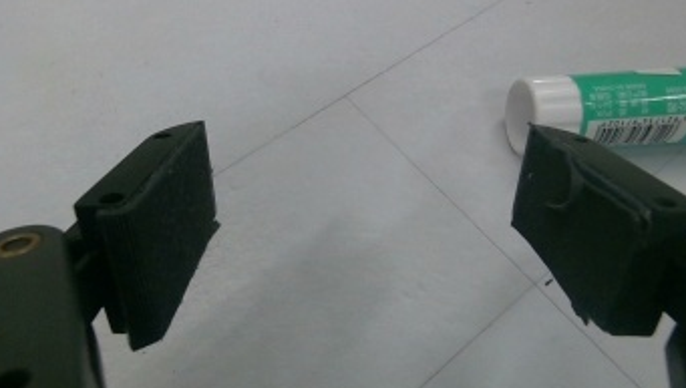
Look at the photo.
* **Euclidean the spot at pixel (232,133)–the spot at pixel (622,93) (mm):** 129
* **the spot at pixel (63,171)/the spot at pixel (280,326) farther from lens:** spot at pixel (63,171)
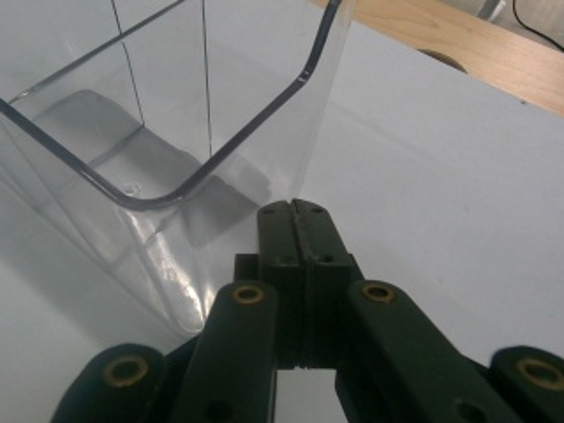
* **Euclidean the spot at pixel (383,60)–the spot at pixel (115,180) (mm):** 158
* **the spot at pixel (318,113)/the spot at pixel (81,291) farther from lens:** spot at pixel (318,113)
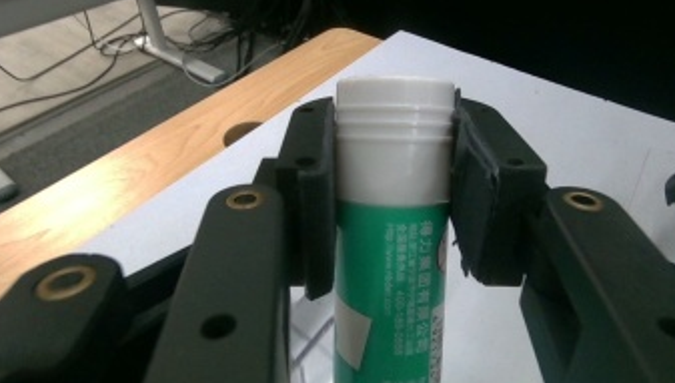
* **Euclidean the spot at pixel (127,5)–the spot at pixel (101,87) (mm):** 729
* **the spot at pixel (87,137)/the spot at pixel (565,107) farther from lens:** spot at pixel (87,137)
